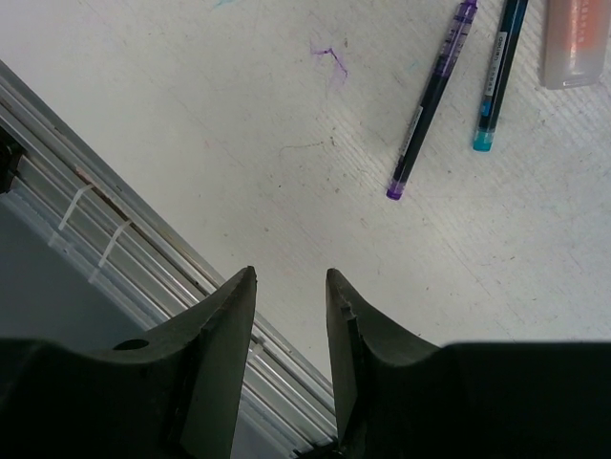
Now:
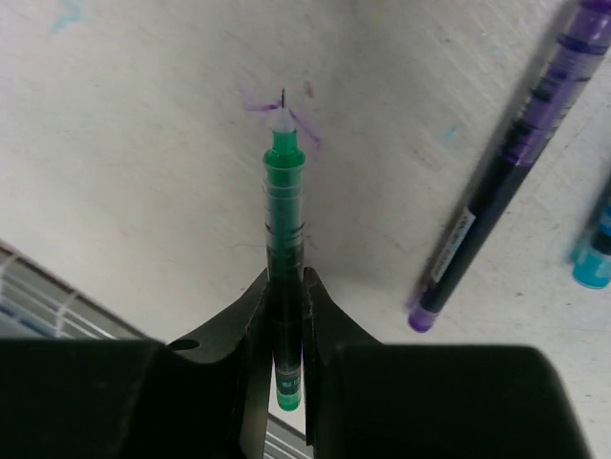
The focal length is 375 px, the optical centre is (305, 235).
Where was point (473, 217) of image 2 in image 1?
[421, 108]
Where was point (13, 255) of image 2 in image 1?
[90, 185]
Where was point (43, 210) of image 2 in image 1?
[150, 128]
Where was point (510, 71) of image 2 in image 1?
[437, 35]
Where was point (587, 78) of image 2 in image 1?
[466, 35]
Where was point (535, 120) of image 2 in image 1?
[447, 53]
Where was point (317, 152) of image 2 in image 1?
[345, 79]
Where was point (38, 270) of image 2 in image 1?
[107, 197]
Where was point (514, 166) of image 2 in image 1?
[439, 77]
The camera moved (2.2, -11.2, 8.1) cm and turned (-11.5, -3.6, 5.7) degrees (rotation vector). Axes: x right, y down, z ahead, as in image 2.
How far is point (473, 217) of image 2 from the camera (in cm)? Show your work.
Match in image 1: (421, 108)
Lens distortion: small
Corrected for the turn = (421, 108) rotated by (11.5, 3.6, -5.7) degrees = (442, -1)
Disparity in y = -1 − 217 = -218 px
Pixels from centre = -1 − 235 = -236 px
Depth = (focal length × move down − pixels from centre × move ahead) ÷ disparity = (375 × (-11.2) − (-236) × 8.1) ÷ (-218) = (-4200 − (-1911.6)) ÷ (-218) = -2288.4 ÷ (-218) = 10.5 cm
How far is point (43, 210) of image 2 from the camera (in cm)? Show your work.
Match in image 1: (150, 128)
Lens distortion: small
Corrected for the turn = (150, 128) rotated by (11.5, 3.6, -5.7) degrees = (152, 61)
Disparity in y = 61 − 210 = -149 px
Pixels from centre = 61 − 235 = -174 px
Depth = (focal length × move down − pixels from centre × move ahead) ÷ disparity = (375 × (-11.2) − (-174) × 8.1) ÷ (-149) = (-4200 − (-1409.4)) ÷ (-149) = -2790.6 ÷ (-149) = 18.7 cm
